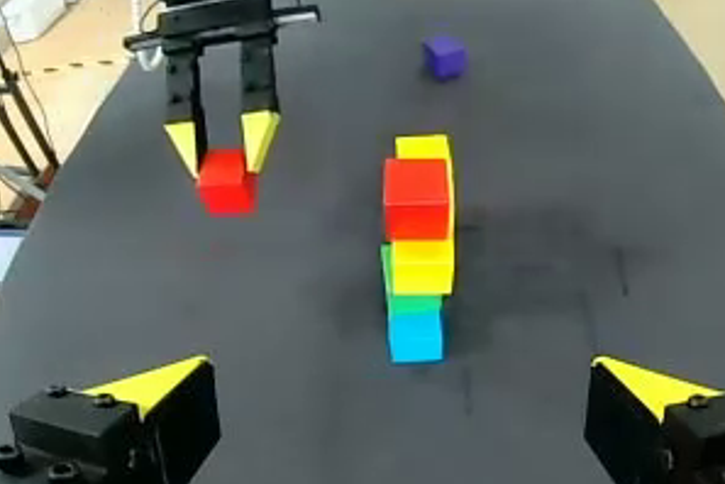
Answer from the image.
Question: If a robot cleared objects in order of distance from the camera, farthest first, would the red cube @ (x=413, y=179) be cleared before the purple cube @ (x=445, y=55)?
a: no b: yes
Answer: a

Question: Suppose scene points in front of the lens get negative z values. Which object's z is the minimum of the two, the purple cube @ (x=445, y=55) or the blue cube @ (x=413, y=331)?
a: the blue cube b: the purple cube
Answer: b

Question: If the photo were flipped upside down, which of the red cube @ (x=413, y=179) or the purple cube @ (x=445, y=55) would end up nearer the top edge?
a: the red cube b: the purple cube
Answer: a

